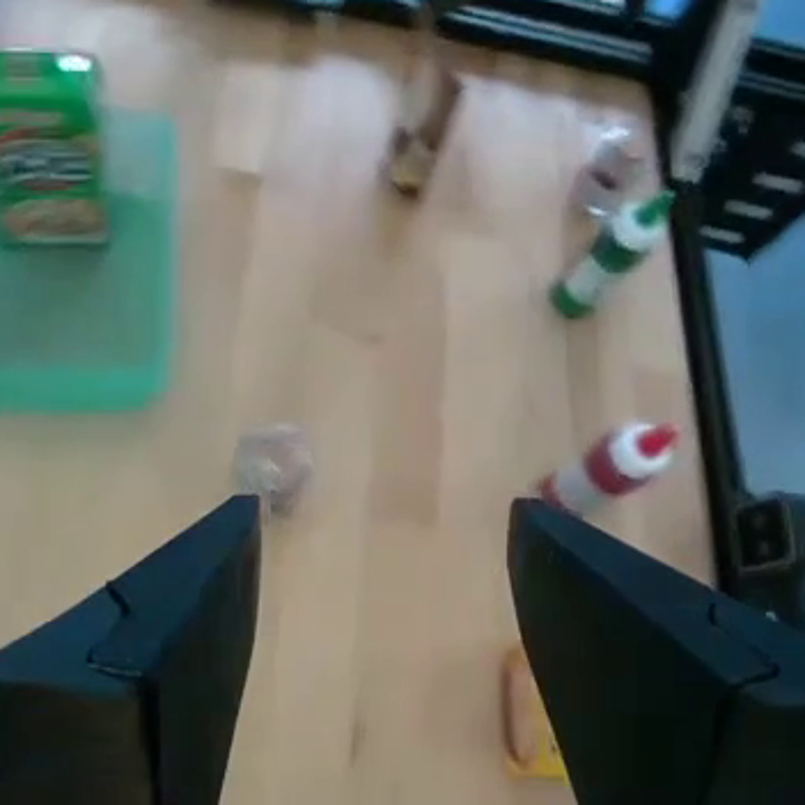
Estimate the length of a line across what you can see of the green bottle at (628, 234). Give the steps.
Real size: about 11.3 cm
Opposite edges: (557, 309), (670, 192)
Size in pixels = sqrt((670 - 557)^2 + (309 - 192)^2) = 163 px
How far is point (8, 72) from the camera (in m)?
0.383
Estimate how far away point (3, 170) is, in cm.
42.3
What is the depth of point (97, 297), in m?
0.480
